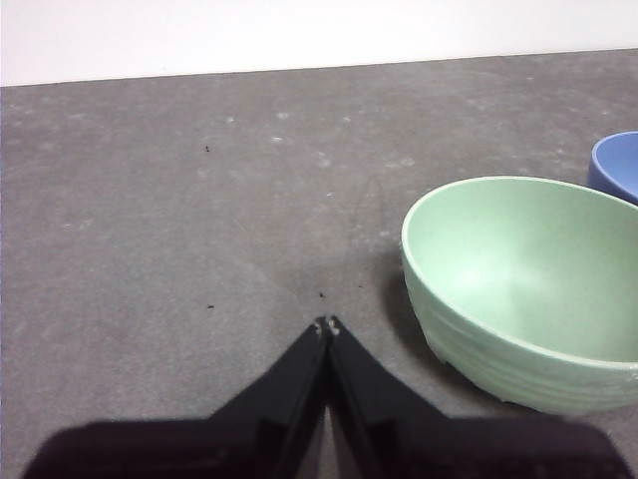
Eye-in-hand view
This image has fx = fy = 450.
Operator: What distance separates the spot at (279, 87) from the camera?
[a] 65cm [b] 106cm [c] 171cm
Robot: [a]
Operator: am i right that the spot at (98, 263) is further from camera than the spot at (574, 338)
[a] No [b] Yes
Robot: [b]
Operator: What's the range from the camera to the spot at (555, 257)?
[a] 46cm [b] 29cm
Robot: [b]
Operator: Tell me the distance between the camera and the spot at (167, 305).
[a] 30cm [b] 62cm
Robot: [a]
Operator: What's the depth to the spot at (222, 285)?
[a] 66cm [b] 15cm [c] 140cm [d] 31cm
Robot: [d]
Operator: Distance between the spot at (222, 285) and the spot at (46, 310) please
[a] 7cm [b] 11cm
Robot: [b]
